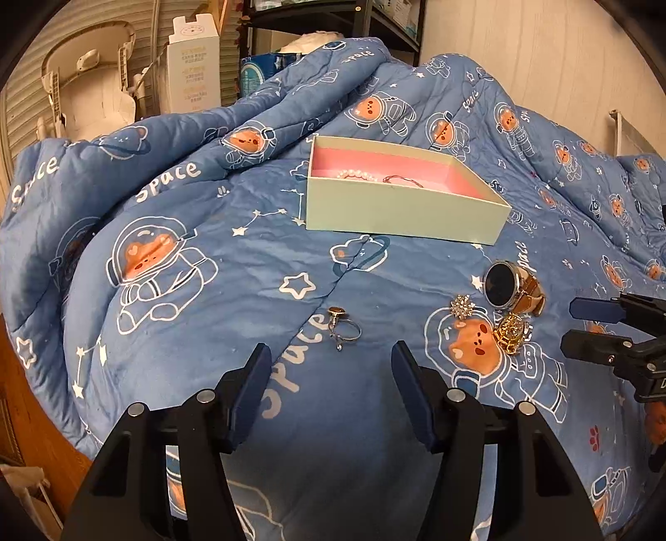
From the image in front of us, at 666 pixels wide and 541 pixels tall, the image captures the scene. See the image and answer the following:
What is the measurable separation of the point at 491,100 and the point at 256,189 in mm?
505

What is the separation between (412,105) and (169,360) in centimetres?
44.8

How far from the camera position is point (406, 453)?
92 millimetres

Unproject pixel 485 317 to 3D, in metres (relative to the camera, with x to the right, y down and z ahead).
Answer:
(0.112, 0.027, 0.161)

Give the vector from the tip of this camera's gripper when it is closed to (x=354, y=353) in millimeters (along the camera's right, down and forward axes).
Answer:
(12, 4, 2)

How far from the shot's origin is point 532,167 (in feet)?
1.346

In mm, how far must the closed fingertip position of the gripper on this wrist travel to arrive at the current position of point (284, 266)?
70

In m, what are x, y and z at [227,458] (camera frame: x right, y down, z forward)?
(-0.045, 0.076, 0.082)

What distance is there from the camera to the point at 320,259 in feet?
0.610

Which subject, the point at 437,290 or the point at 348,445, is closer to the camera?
the point at 348,445

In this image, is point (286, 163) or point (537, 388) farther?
point (286, 163)

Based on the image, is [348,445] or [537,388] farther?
[537,388]

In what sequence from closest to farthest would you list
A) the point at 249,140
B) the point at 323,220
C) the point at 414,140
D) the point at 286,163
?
1. the point at 323,220
2. the point at 249,140
3. the point at 286,163
4. the point at 414,140

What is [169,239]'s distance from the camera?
0.552ft

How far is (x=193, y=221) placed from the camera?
19.0cm

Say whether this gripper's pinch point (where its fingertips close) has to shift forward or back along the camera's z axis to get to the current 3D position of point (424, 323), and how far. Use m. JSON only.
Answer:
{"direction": "forward", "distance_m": 0.022}

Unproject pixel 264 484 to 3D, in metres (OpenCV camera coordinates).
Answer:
(-0.028, 0.083, 0.077)

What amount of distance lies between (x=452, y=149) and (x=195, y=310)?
0.460 m

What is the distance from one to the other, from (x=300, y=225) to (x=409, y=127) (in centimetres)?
28.9

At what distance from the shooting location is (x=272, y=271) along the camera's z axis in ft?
0.555

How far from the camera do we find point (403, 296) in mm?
168

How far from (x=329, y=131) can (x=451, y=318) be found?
1.038 ft

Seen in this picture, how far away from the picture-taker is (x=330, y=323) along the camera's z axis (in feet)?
0.478

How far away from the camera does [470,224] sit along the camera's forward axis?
0.213 meters

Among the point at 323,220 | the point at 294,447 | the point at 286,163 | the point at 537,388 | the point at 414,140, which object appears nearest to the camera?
the point at 294,447

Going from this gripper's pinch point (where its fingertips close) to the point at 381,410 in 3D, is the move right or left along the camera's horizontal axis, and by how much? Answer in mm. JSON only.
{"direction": "right", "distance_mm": 23}

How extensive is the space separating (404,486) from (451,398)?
0.050 meters
